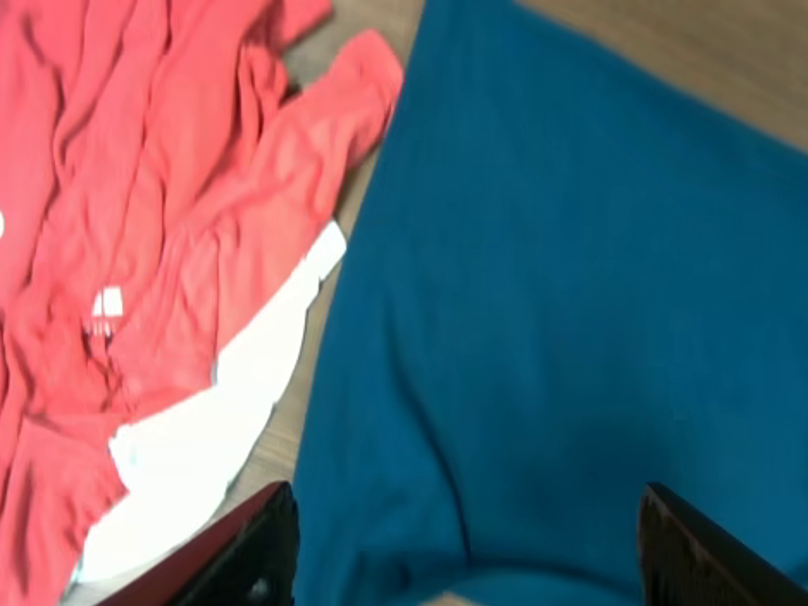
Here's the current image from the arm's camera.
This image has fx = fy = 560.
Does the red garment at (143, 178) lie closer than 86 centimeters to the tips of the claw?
Yes
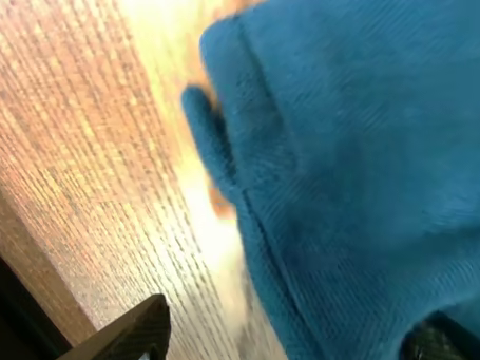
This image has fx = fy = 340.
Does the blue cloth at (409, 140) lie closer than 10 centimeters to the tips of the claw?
Yes
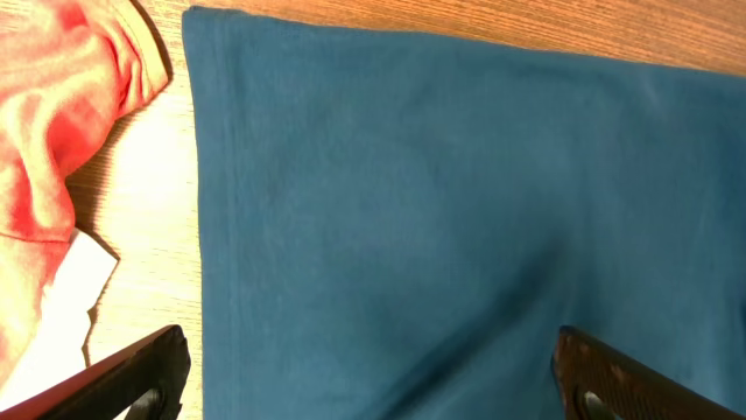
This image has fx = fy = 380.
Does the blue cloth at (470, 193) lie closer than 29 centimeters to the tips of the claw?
Yes
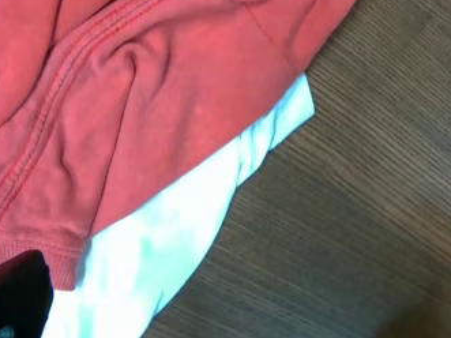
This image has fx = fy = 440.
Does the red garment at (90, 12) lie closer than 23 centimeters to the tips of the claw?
Yes
